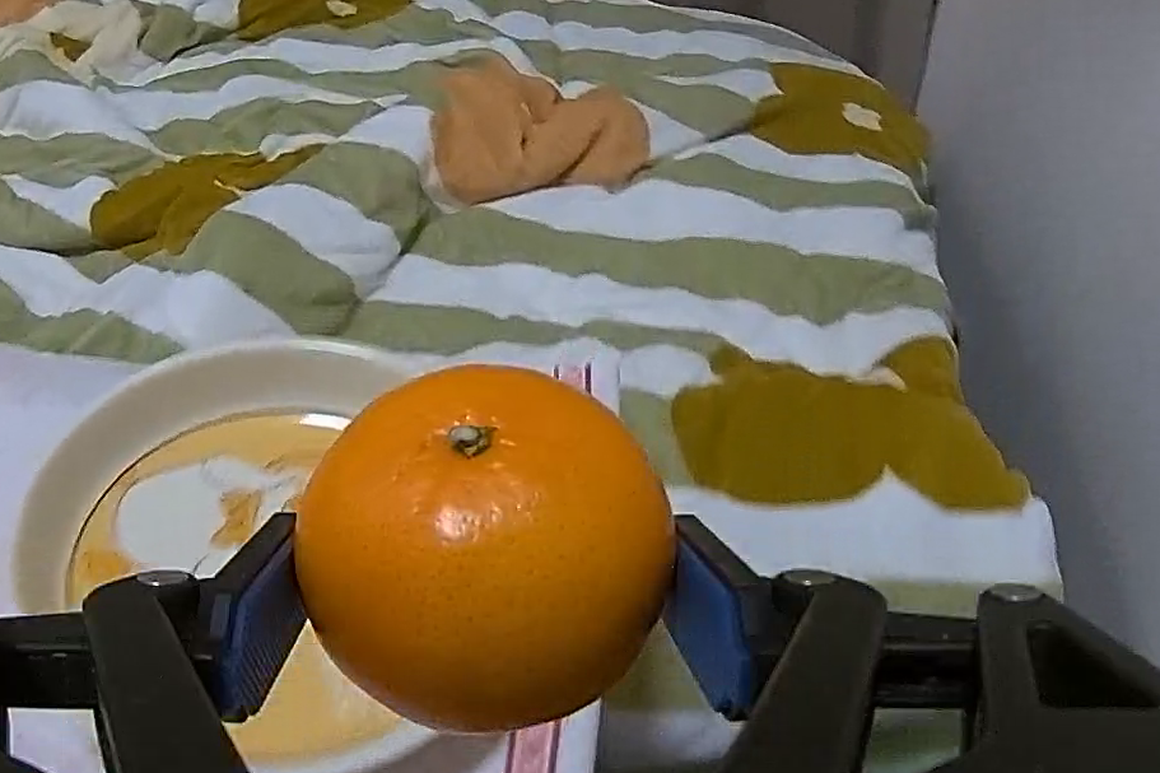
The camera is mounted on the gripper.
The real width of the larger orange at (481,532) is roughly 50 mm.
